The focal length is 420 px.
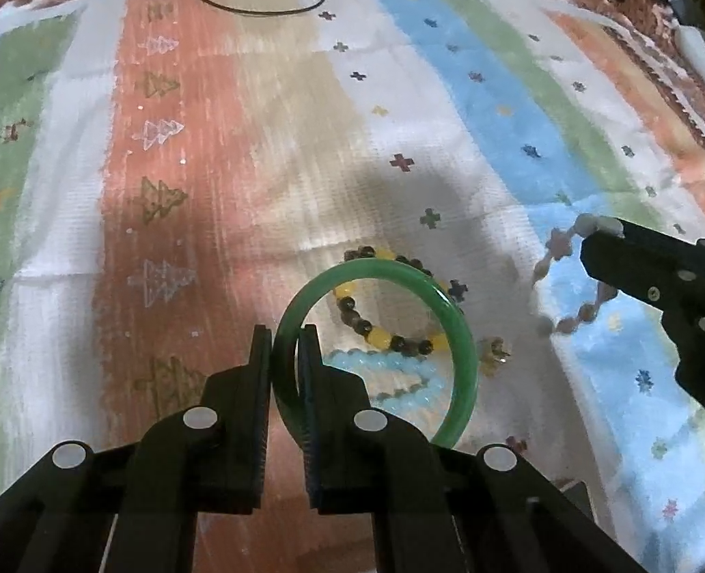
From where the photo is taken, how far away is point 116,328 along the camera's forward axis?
22.0 centimetres

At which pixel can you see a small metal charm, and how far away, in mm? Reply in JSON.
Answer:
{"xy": [495, 351], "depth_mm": 269}

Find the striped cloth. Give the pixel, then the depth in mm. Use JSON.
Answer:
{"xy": [167, 225], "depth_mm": 261}

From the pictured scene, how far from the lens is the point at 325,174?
30.7 cm

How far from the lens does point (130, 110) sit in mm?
297

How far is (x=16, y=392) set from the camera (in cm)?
18.6

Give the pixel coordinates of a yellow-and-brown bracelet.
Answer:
(386,300)

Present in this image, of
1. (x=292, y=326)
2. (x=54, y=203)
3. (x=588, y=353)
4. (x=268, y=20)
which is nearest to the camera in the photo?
(x=292, y=326)

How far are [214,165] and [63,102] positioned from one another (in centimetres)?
17.5

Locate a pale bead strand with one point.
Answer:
(560, 248)

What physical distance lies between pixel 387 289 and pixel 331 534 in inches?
6.12

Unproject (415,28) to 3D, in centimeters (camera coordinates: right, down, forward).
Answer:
(8.7, -30.7, 43.7)

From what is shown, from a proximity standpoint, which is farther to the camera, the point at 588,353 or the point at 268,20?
the point at 268,20

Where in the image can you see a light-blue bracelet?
(403, 378)

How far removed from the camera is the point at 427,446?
0.251 ft

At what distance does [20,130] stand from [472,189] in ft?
1.31

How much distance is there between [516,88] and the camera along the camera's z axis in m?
0.42

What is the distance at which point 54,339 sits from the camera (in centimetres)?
20.6

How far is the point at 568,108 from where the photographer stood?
426 mm

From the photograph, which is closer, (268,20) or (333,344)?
(333,344)

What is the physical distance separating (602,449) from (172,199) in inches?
14.04

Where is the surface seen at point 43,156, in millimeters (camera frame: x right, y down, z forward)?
(-249, -102, 262)
